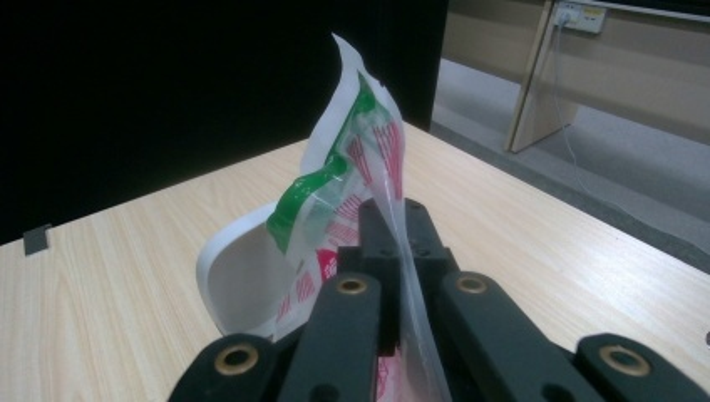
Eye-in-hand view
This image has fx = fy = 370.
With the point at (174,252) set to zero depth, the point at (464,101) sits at 191.2 cm.
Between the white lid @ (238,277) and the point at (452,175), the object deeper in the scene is the point at (452,175).
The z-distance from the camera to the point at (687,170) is 171.4 cm.
